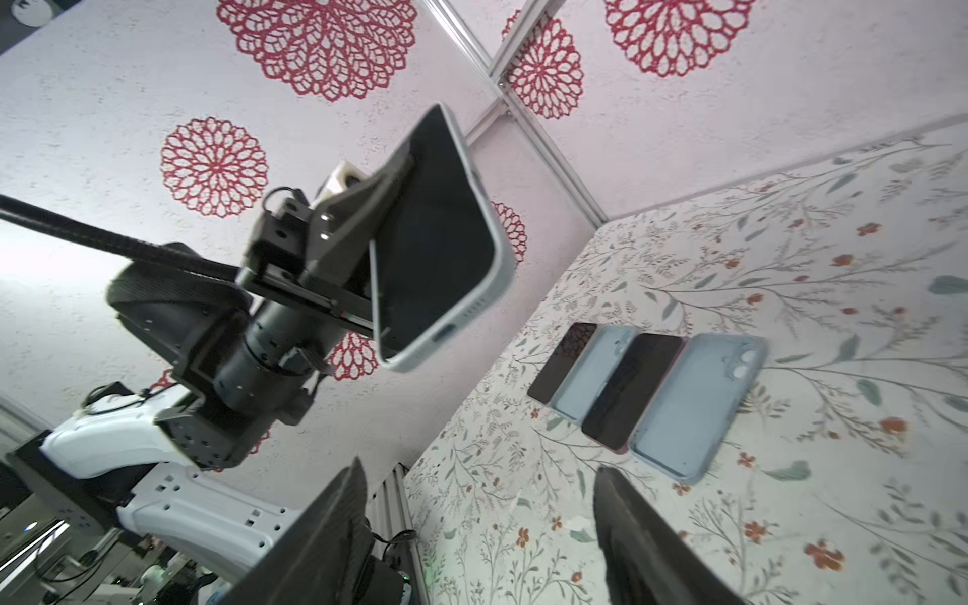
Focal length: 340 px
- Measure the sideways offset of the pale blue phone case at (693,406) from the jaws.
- It's 20.9cm to the right.
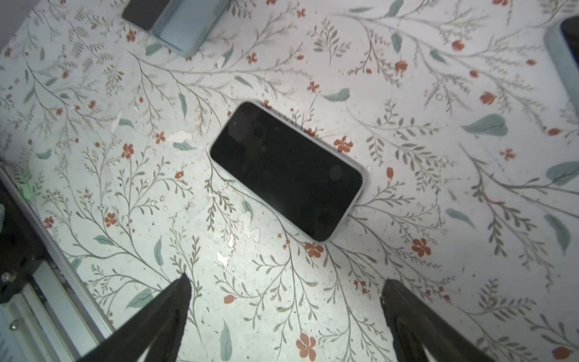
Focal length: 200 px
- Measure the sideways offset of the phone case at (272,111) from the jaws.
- It's 1.8cm to the left.
